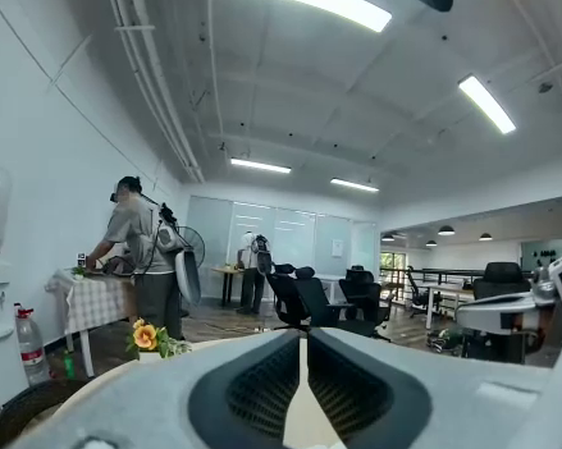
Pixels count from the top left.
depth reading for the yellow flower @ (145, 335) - 0.40 m
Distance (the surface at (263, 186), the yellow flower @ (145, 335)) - 4.67 m
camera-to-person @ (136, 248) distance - 1.20 m
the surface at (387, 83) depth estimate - 2.33 m
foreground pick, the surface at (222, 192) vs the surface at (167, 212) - the surface at (167, 212)
